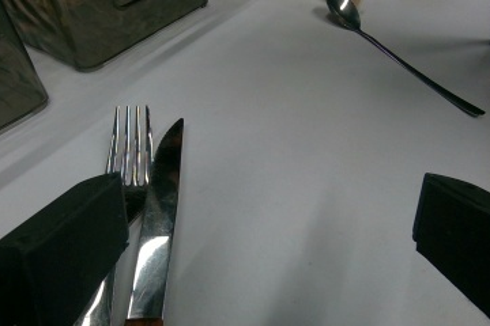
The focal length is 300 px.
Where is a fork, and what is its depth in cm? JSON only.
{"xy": [131, 136], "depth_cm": 16.9}
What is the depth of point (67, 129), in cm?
16.7
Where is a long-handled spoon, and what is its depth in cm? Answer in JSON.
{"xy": [404, 64], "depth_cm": 25.2}
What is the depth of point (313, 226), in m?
0.146
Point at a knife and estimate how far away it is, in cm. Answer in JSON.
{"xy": [162, 177], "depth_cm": 14.8}
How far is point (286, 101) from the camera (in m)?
0.205
